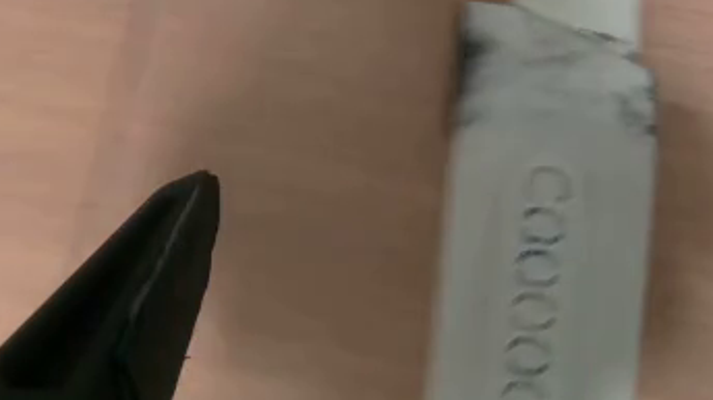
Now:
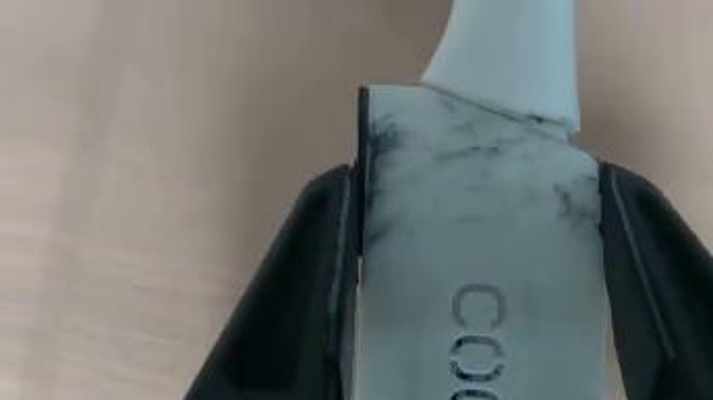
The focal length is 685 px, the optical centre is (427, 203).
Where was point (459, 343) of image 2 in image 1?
[528, 212]
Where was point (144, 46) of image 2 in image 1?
out of view
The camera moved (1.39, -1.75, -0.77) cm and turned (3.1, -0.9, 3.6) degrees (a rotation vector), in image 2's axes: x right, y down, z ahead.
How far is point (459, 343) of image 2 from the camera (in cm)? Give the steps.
Same point in image 1: (528, 212)
Lens distortion: small
Corrected for the turn = (528, 212) rotated by (-3.1, 0.9, -3.6) degrees = (541, 242)
Shift in y = 242 - 343 = -101 px
Pixels from centre = 242 - 203 = 39 px
Depth = (focal length × move down - pixels from centre × move ahead) / shift = (685 × (-1.75) - 39 × (-0.77)) / (-101) = (-1198.75 - (-30.03)) / (-101) = -1168.72 / (-101) = 11.6 cm
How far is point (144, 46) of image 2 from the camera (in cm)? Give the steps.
Same point in image 1: out of view, so can't triangulate
Depth ≈ 16.8 cm
